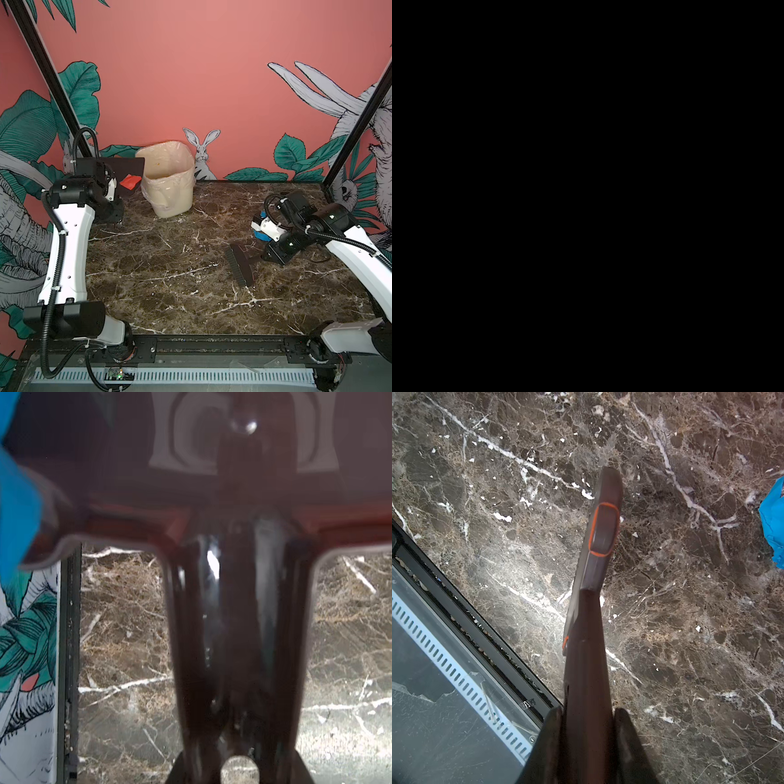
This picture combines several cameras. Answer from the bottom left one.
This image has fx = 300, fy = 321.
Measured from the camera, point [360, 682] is 34 centimeters away.
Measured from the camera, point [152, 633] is 40 centimeters away.
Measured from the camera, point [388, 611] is 34 centimeters away.
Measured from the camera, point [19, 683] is 41 centimeters away.
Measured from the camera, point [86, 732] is 41 centimeters away.
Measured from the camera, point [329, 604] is 35 centimeters away.
